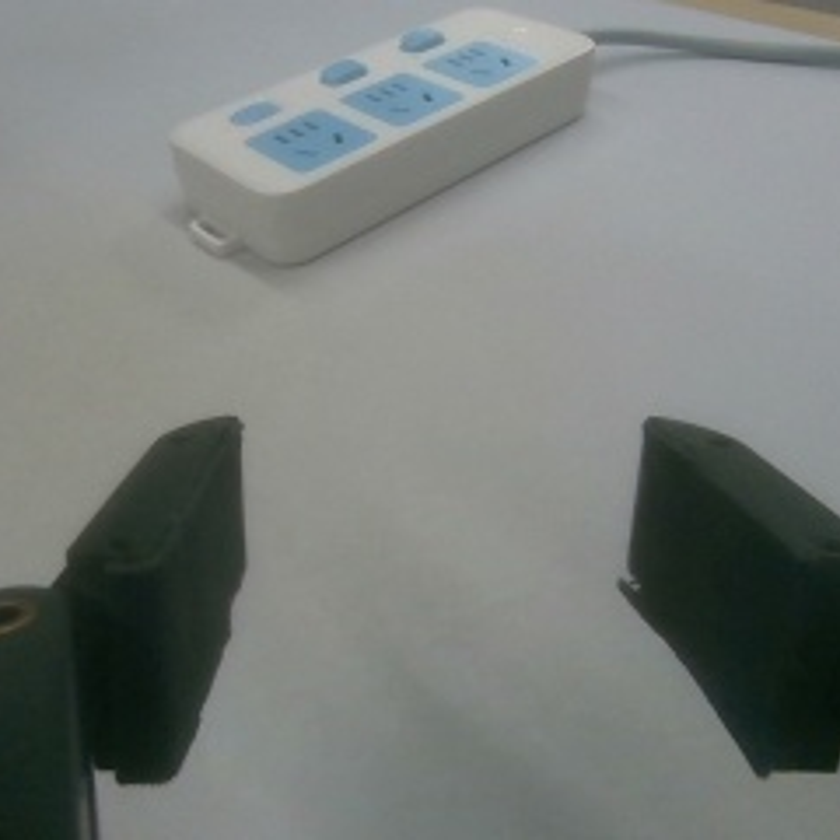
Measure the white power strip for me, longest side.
about 17.1 centimetres
